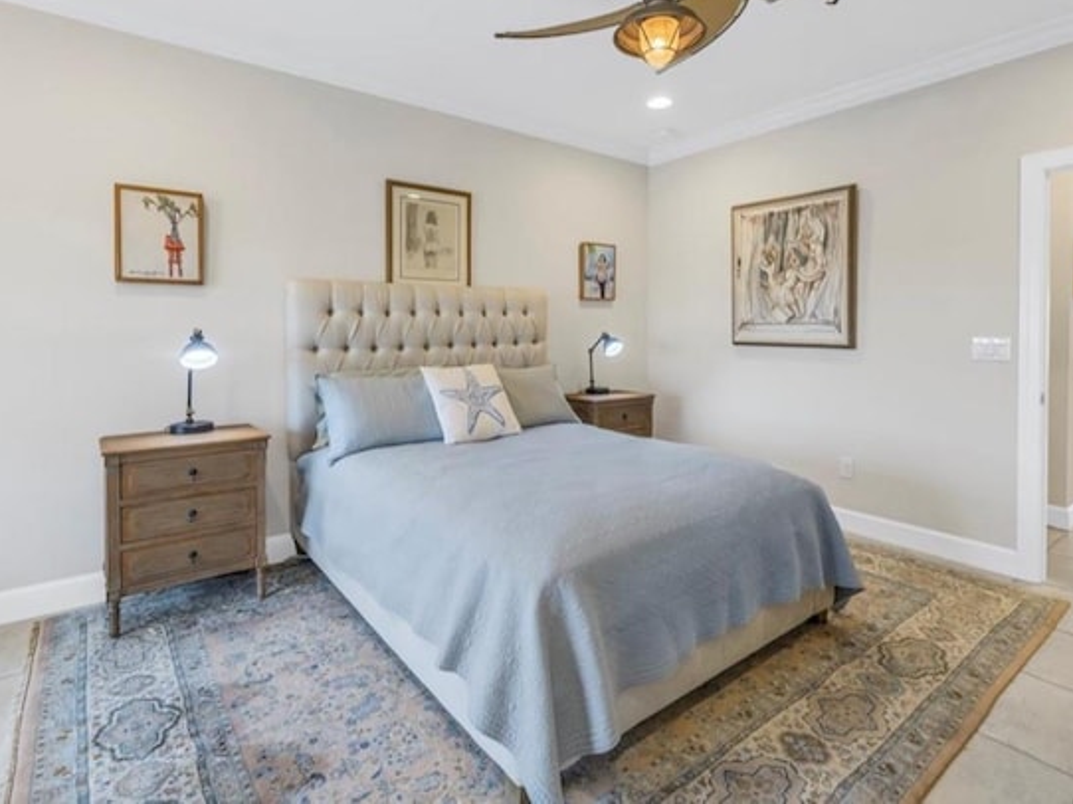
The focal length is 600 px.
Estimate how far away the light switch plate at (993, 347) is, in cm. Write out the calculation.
Endpoints: (970, 348), (1011, 349)
Physical size ≈ 20.7 cm
Size in the image = √((1011 − 970)² + (349 − 348)²) = 41 px
Distance from the camera = focal length × physical size / size in the image = 600 × 20.7 / 41 = 302.9 cm
